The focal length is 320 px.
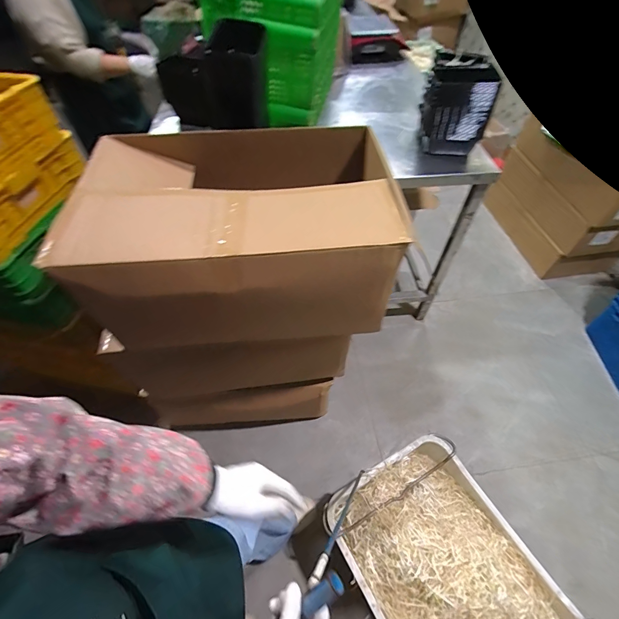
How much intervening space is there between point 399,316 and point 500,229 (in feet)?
3.299

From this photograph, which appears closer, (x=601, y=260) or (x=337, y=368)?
(x=337, y=368)

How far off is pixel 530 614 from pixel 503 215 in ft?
6.632

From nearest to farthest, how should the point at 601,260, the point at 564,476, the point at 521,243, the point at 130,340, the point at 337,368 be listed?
the point at 130,340
the point at 337,368
the point at 564,476
the point at 601,260
the point at 521,243

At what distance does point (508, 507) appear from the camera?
45.66 inches

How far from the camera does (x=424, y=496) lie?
3.062 feet

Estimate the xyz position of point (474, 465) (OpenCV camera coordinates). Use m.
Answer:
(0.633, 0.599, 1.248)

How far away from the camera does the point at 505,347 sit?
155.2cm

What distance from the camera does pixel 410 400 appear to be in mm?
1409

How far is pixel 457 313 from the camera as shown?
1.687 metres

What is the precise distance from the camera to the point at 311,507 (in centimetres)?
112.9

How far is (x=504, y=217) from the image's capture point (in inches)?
82.69

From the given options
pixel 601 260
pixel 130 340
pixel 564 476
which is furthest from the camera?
pixel 601 260

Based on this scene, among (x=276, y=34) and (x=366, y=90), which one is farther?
(x=366, y=90)

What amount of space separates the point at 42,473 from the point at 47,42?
178.4 centimetres

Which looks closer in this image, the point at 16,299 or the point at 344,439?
the point at 16,299

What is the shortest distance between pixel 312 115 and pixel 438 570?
4.437 feet

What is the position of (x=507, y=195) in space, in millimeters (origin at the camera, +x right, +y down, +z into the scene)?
(1254, -718, 2053)

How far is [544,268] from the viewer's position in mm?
1880

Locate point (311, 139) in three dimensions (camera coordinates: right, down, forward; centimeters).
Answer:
(0.5, -44.4, 84.6)

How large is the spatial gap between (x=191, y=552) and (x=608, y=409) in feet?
5.438

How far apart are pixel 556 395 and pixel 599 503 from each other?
40.2 cm

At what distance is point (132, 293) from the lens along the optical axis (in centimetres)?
59.7
